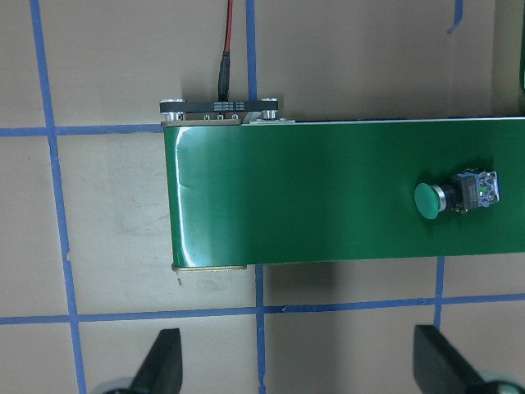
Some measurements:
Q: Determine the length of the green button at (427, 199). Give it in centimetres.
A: About 3.8 cm.
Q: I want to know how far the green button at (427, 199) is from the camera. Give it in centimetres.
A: The camera is 39.6 cm from the green button at (427, 199).
